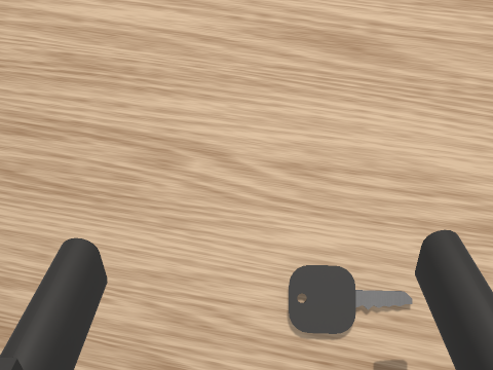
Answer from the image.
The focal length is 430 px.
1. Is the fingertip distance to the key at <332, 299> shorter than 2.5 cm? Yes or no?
No
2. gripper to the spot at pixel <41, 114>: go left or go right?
Left, judging by the image.
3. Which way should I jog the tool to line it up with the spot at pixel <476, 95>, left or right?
Right, no doubt.
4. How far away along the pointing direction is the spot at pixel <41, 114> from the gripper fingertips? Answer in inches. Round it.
Still 4 in.
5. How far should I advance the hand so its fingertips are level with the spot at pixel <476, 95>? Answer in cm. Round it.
8 cm along the approach axis.
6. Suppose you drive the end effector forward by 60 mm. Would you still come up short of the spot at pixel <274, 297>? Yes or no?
No
